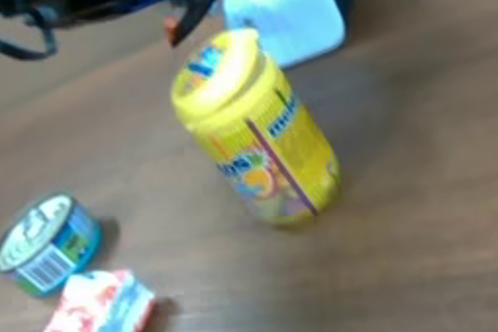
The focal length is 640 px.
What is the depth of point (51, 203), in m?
0.471
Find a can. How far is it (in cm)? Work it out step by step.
Pixel: (240, 107)
Edge pixels: (201, 50), (311, 217)
Apparent size = sqrt((311 - 201)^2 + (217 - 50)^2) = 200 px
Physical size: about 10.3 cm
Distance = focal length * physical size / apparent size = 640 * 10.3 / 200 = 33.0 cm
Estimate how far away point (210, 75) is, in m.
0.306
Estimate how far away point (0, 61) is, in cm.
82.2
